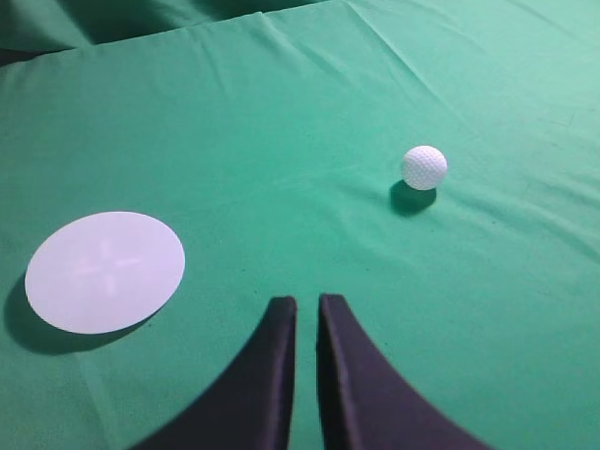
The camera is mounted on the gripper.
The actual distance between the green tablecloth seen at x=281, y=113 and the white plate seen at x=104, y=271 is close to 0.254 meters.
The actual distance between the golf ball seen at x=425, y=167 and the point at x=68, y=73 is close to 0.469 meters.
The actual distance between the point at x=15, y=283 and the point at x=371, y=54 is close to 0.465 meters.
The actual distance between the point at x=181, y=289 and the point at x=258, y=19 is close to 0.462 meters.
The actual distance between the point at x=68, y=209 and the point at x=560, y=250 is close to 0.427 meters.
Of the green tablecloth seen at x=281, y=113 and the point at x=181, y=289, the one with the larger depth is the green tablecloth seen at x=281, y=113.
The estimated depth of the golf ball seen at x=425, y=167 from the camera is 0.417 meters.
